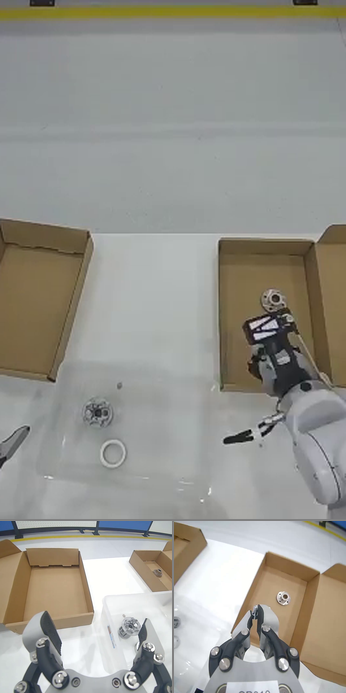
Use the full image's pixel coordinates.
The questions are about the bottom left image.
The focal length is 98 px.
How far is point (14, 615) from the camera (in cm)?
26.8
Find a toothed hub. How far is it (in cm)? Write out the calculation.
Location: (129, 628)
Opposite edges: (124, 639), (134, 618)
Size in the image = sqrt((134 - 124)^2 + (639 - 618)^2) = 23 px
Physical size: about 7.1 cm
Distance from the camera = focal length * physical size / size in the image = 98 * 7.1 / 23 = 30.3 cm
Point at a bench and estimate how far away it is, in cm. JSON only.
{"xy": [105, 573], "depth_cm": 45.1}
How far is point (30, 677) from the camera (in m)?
0.076
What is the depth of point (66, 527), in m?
1.444
